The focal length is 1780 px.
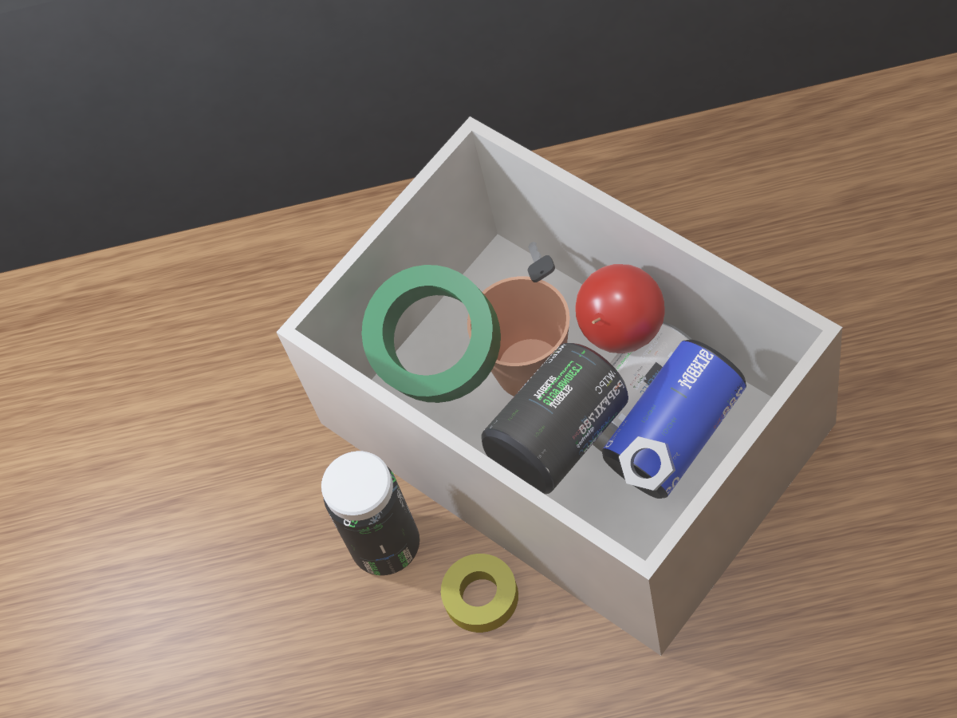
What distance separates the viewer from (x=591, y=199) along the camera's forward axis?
1.499 metres

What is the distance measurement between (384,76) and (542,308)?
1.463 feet

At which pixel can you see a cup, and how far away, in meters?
(525,328), 1.618 meters

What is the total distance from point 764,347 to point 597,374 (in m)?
0.157

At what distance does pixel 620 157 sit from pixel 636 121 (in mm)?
354

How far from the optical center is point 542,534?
4.670 feet

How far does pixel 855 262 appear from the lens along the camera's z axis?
162.7 centimetres

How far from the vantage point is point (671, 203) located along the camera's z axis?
168.7cm

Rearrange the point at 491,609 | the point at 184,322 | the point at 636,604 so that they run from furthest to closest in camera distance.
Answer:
the point at 184,322
the point at 491,609
the point at 636,604

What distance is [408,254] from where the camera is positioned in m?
1.572

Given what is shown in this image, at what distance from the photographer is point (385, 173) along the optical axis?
2064 millimetres

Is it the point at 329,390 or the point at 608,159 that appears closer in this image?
the point at 329,390

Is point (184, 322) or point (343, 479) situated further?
point (184, 322)

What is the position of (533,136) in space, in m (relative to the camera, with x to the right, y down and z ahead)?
(0.064, -0.256, 2.053)

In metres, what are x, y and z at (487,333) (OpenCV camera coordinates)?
(0.008, -0.021, 1.483)

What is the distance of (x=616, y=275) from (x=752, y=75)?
0.619 m

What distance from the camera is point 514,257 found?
1.680 meters

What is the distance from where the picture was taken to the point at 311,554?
61.64 inches
